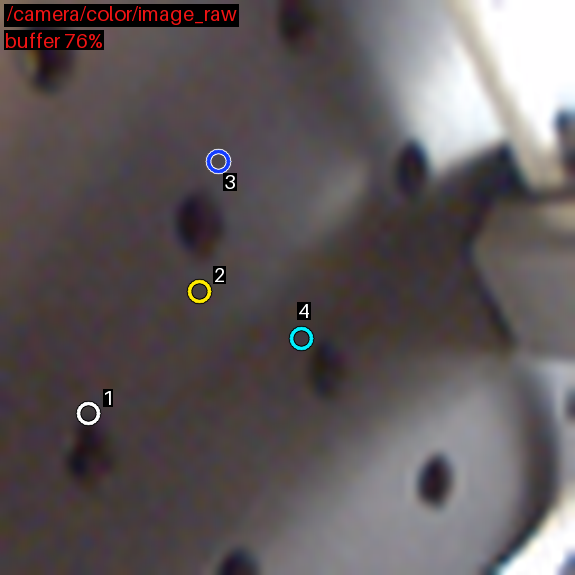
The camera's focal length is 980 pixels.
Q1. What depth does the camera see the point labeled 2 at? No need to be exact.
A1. About 124 mm from the camera.

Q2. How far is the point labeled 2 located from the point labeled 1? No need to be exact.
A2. My estimate is 19 mm.

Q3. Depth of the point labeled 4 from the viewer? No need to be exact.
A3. About 133 mm.

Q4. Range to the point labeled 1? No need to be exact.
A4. Close to 116 mm.

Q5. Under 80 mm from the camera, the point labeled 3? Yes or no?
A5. no

